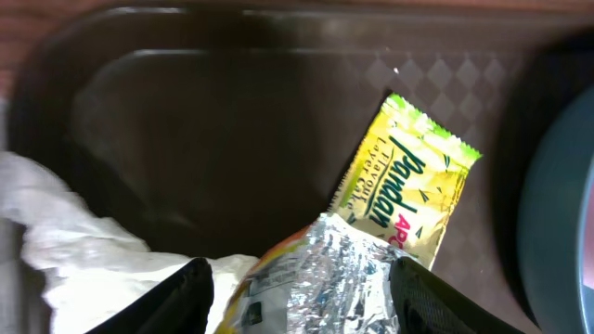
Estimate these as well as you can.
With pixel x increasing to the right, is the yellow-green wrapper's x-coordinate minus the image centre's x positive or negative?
positive

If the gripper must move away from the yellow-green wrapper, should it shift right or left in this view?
left

